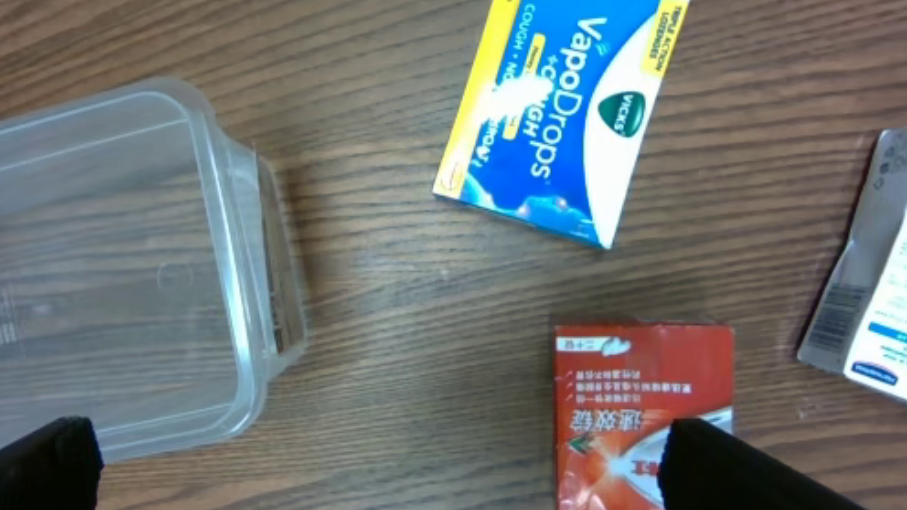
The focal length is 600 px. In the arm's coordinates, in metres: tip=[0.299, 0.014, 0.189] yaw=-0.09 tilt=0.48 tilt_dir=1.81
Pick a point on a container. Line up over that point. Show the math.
Container: at (44, 273)
Spot straight below the gripper: (439, 315)
Gap right in the image ~ -0.223 m
Gap up in the image ~ 0.016 m
Image right, in the arm's axes = (cos(yaw), sin(yaw)) = (cos(-0.09), sin(-0.09)) = (0.996, -0.090)
Image up, in the arm's axes = (-sin(yaw), cos(yaw)) = (0.090, 0.996)
Move = gap right * image right + gap up * image up = -0.223 * (0.996, -0.090) + 0.016 * (0.090, 0.996) = (-0.221, 0.036) m
Goal = tip + move = (0.299, 0.014) + (-0.221, 0.036) = (0.078, 0.050) m
Distance to move = sqrt((-0.221)**2 + 0.036**2) = 0.224 m
Lined up to begin with (within 0.02 m)? 0.224 >= 0.02, so no
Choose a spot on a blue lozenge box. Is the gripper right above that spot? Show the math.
Blue lozenge box: at (582, 30)
Spot straight below the gripper: (439, 315)
Gap right in the image ~ 0.062 m
Gap up in the image ~ 0.128 m
Image right, in the arm's axes = (cos(yaw), sin(yaw)) = (cos(-0.09), sin(-0.09)) = (0.996, -0.090)
Image up, in the arm's axes = (-sin(yaw), cos(yaw)) = (0.090, 0.996)
Move = gap right * image right + gap up * image up = 0.062 * (0.996, -0.090) + 0.128 * (0.090, 0.996) = (0.073, 0.122) m
Goal = tip + move = (0.299, 0.014) + (0.073, 0.122) = (0.372, 0.136) m
Distance to move = sqrt(0.073**2 + 0.122**2) = 0.142 m
Lined up (within 0.02 m)? 0.142 >= 0.02, so no
